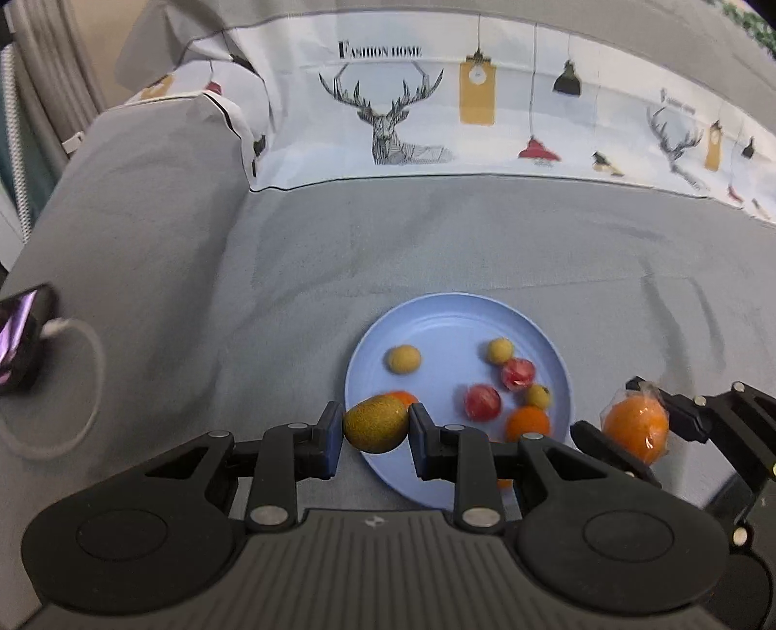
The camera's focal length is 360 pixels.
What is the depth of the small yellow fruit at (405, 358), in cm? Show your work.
Real size ~ 2.9 cm
Edge pixels: (387, 364), (420, 354)
Size in pixels = sqrt((420 - 387)**2 + (364 - 354)**2) = 34 px
Depth = focal length * real size / size in pixels = 360 * 2.9 / 34 = 30.7 cm
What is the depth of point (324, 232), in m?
0.415
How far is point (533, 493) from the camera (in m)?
0.075
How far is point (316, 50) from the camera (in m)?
0.418
